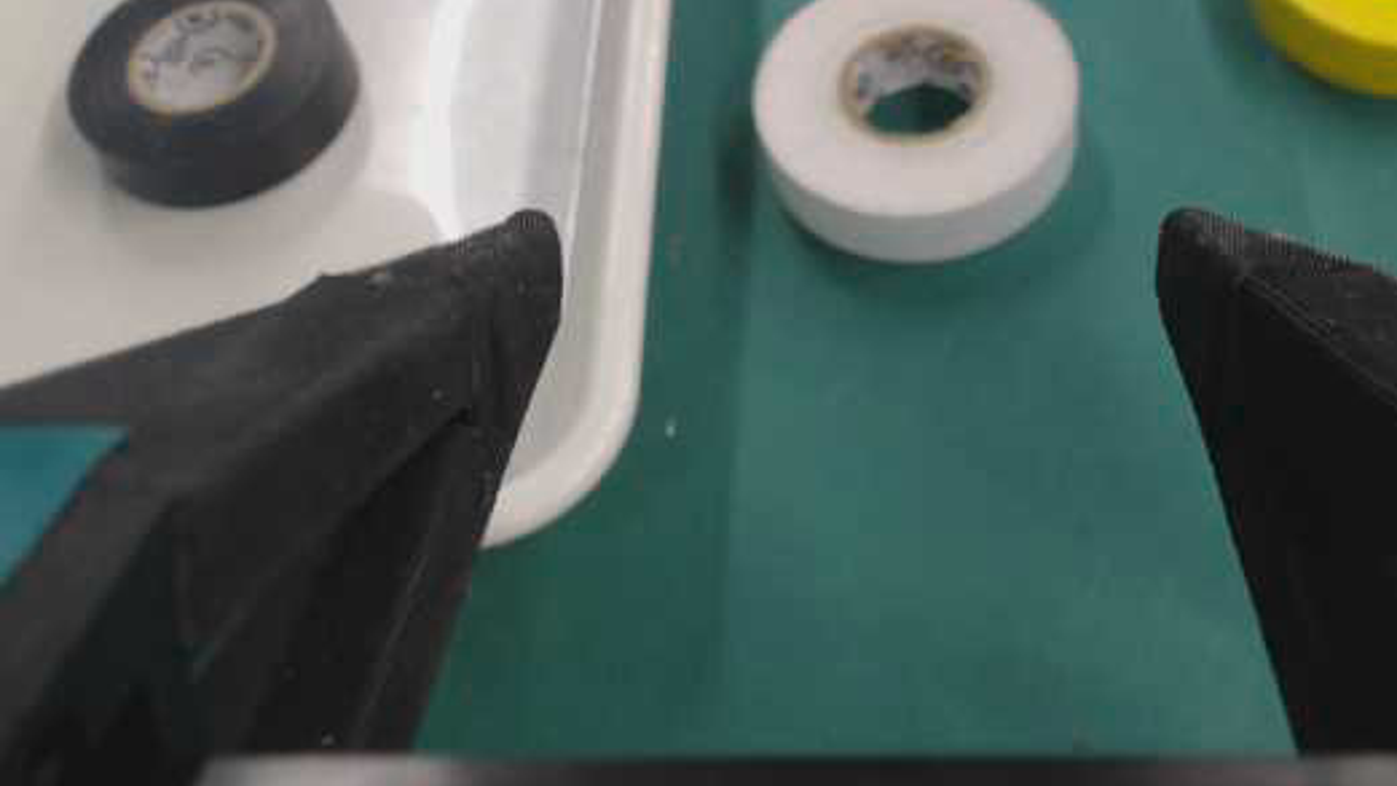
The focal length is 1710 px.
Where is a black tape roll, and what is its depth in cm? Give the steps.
Position in the image: (218, 81)
Edges: (94, 143), (337, 22)
Size in the image = √((337 − 94)² + (143 − 22)²) = 271 px
True size ≈ 6.4 cm
Depth = focal length × true size ÷ size in the image = 1710 × 6.4 ÷ 271 = 40.4 cm
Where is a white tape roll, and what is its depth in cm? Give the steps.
Position in the image: (896, 197)
Edges: (754, 115), (1076, 115)
Size in the image = 1076 − 754 = 322 px
True size ≈ 7.4 cm
Depth = focal length × true size ÷ size in the image = 1710 × 7.4 ÷ 322 = 39.3 cm
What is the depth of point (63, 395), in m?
0.11
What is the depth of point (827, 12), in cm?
41.7
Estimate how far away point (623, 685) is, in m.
0.34
